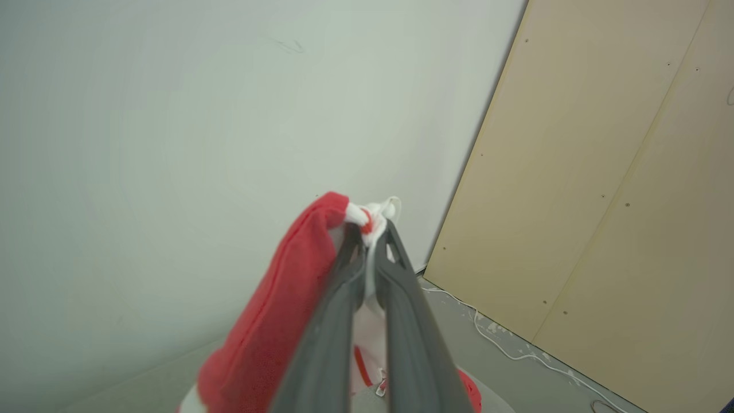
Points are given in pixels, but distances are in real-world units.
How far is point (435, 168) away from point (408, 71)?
1.542 ft

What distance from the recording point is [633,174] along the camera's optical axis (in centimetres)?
95.7

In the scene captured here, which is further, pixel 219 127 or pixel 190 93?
pixel 219 127

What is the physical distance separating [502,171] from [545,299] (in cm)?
57.4

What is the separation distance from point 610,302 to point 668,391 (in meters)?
0.363

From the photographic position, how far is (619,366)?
1032mm

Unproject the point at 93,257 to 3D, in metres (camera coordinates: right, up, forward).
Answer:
(-0.391, -0.083, 0.383)

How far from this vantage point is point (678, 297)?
0.912 meters

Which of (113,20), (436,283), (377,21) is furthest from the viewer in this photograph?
(436,283)

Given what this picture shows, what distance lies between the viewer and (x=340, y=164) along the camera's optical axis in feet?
2.378

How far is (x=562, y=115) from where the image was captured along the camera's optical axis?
41.81 inches

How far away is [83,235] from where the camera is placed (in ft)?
1.195

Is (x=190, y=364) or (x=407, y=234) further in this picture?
(x=407, y=234)

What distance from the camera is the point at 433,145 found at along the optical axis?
108.7cm

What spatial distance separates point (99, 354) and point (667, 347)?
1615 mm

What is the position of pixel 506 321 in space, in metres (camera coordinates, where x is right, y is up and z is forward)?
(0.637, -0.562, 1.278)

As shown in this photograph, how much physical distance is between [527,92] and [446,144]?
386 mm

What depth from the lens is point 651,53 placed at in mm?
884

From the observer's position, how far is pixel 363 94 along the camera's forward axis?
705 millimetres

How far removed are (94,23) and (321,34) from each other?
14.17 inches

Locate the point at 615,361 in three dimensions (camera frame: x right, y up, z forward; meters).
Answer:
(0.959, -0.629, 1.038)

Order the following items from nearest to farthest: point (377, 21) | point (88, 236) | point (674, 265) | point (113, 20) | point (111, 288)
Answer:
point (113, 20) → point (88, 236) → point (111, 288) → point (377, 21) → point (674, 265)

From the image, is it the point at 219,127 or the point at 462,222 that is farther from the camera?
the point at 462,222
